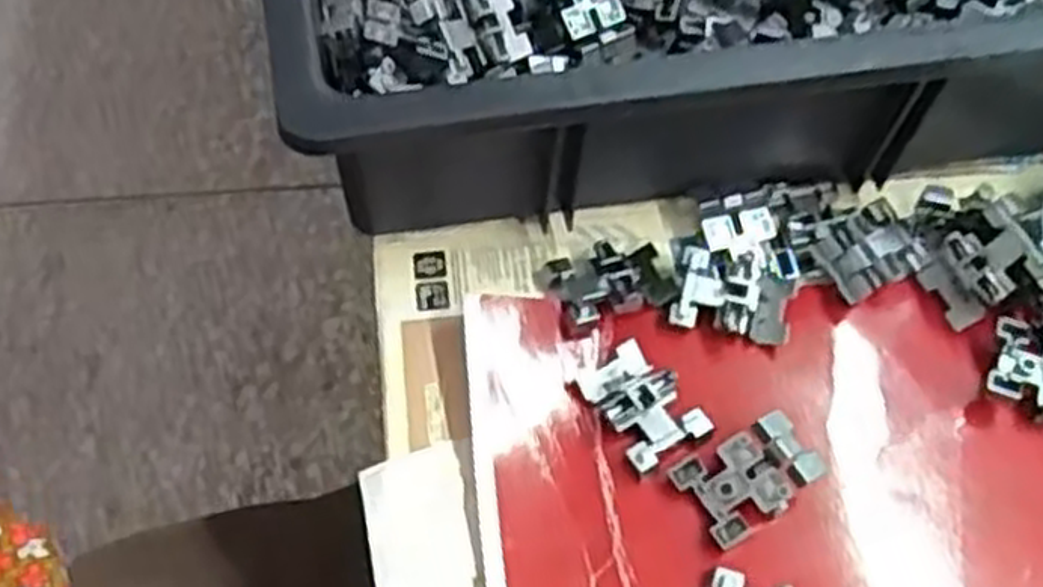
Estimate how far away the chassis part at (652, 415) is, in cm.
39.0
